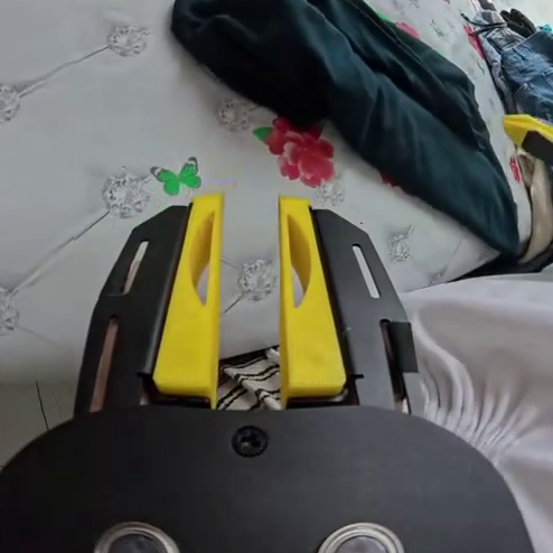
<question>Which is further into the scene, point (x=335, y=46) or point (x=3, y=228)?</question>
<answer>It's point (x=335, y=46).</answer>
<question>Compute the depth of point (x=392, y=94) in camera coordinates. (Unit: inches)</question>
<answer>11.2 inches or so.</answer>
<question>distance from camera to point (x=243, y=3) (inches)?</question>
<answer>It's 7.3 inches away.</answer>
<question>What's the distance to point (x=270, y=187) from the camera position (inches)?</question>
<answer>I'd estimate 9.4 inches.</answer>
